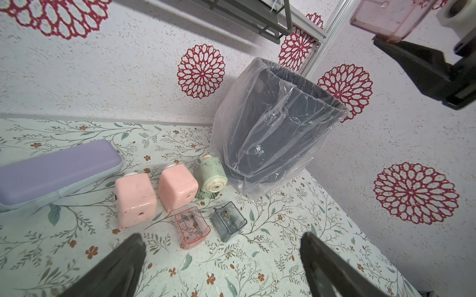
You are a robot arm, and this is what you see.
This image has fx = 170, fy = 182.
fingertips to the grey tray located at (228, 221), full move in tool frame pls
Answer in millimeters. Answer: right by 5, then down by 218, then forward by 198
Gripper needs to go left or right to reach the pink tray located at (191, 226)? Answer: left
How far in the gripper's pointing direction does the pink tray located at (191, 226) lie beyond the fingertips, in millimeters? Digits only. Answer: 173
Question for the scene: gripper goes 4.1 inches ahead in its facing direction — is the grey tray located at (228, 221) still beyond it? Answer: Yep.
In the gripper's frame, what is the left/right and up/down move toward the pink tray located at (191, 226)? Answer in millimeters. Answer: left by 71, then down by 203
